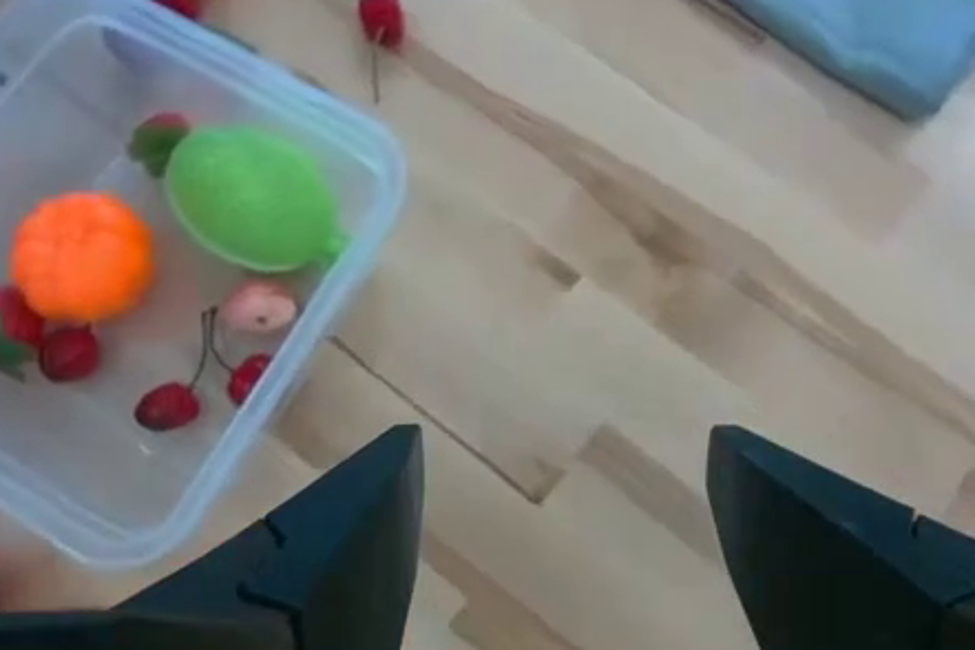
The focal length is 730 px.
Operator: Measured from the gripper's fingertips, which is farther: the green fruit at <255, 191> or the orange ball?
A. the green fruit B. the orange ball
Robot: B.
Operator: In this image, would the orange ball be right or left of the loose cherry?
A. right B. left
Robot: B.
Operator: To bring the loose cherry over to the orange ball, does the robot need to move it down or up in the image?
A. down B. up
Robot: A.
